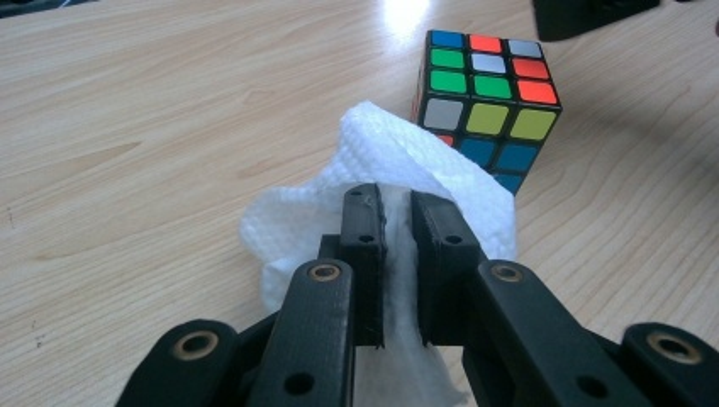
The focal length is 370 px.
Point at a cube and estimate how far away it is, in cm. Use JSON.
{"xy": [487, 105], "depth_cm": 14.9}
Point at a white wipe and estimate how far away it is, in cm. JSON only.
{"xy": [390, 155], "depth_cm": 9.8}
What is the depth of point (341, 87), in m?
0.244
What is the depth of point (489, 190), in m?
0.099
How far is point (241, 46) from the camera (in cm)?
27.1
